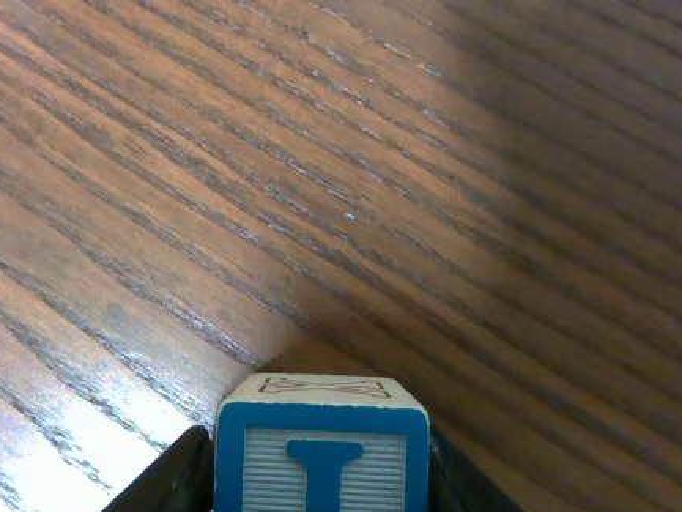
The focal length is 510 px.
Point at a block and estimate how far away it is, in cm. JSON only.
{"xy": [325, 438], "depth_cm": 7.4}
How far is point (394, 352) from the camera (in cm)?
10.1
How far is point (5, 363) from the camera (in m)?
0.10
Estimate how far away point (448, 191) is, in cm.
10.2
